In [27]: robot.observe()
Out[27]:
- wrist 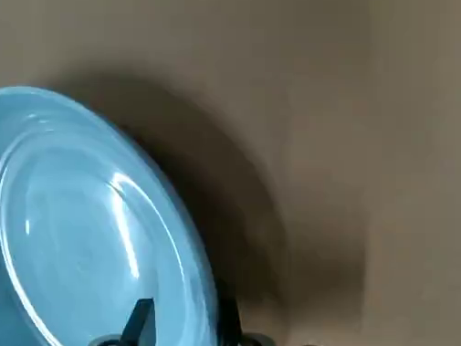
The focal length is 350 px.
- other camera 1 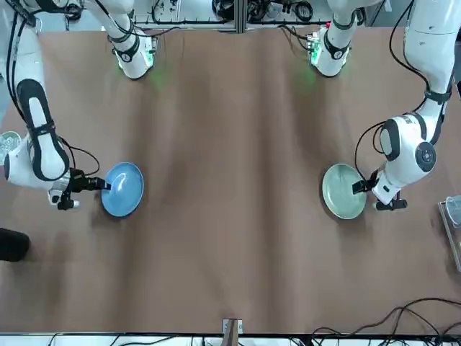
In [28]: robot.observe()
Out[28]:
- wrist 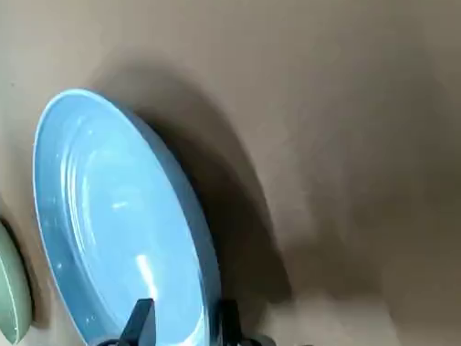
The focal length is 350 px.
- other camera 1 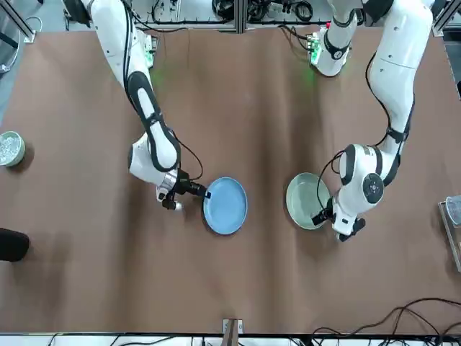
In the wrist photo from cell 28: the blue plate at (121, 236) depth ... 0.214 m
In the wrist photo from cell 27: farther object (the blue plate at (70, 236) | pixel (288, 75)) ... the blue plate at (70, 236)
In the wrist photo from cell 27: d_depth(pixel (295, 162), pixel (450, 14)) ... 0.026 m
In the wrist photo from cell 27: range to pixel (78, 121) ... 0.163 m
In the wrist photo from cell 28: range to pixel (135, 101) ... 0.193 m
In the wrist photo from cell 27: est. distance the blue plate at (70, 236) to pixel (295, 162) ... 0.145 m
